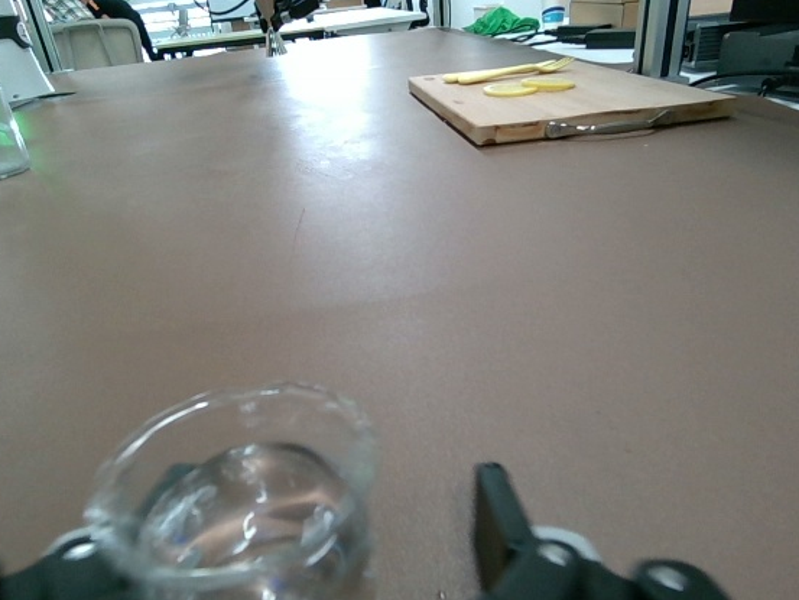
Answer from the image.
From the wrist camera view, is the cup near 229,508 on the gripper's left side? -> Yes
